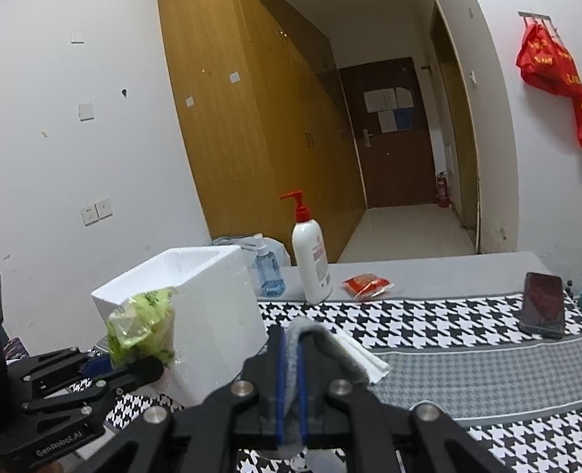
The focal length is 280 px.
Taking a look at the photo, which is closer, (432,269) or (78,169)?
(432,269)

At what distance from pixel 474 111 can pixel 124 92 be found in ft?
7.183

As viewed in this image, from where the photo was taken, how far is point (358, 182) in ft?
12.035

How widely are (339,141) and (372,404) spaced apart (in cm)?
315.9

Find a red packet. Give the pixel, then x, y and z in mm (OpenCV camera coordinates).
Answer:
[367, 286], at (131, 84, 465)

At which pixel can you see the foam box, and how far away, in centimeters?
[206,306], 32.1 centimeters

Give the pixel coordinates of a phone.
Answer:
(543, 306)

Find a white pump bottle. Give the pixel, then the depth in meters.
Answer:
[311,260], 0.475 meters

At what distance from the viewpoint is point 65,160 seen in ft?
3.222

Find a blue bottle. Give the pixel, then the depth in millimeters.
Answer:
[269, 271], 559 millimeters

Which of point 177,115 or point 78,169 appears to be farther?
point 177,115

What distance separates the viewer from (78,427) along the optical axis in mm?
90

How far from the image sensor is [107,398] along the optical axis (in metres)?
0.126

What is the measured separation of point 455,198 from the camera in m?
2.812

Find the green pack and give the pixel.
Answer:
(141, 329)

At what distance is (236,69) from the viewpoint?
1415 mm

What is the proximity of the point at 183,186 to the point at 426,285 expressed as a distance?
1.614m

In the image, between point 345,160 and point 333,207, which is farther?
point 345,160

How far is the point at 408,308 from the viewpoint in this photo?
0.412 metres

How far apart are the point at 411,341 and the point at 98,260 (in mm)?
1357

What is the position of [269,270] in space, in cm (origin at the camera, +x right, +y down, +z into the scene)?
(-4.3, 6.8, 55.8)

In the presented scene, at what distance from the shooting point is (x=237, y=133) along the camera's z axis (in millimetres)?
1569

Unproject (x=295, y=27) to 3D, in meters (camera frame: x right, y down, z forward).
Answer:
(0.049, -2.003, 2.155)
